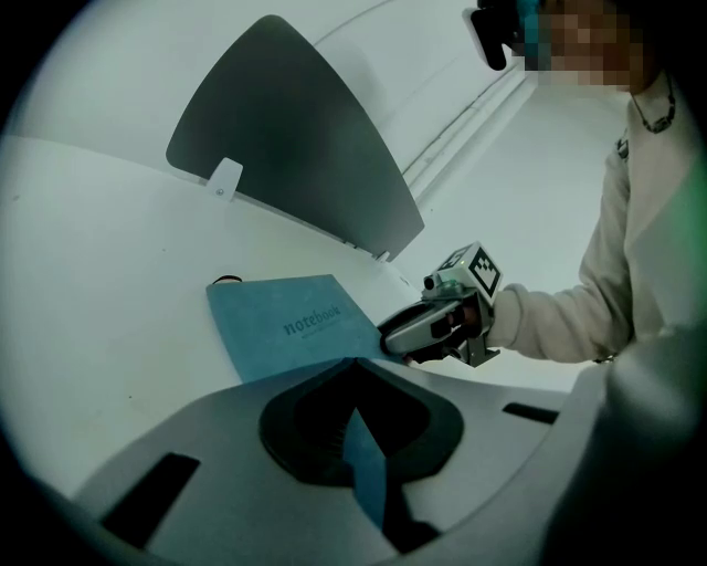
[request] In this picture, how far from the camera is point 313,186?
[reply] Estimated at 11.4 in.
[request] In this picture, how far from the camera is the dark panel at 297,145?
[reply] Estimated at 8.4 in.
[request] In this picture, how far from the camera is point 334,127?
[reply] Estimated at 8.7 in.
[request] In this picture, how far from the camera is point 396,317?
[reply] Estimated at 8.7 in.
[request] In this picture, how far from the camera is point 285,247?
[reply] Estimated at 9.5 in.
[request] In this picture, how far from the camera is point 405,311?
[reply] Estimated at 8.9 in.
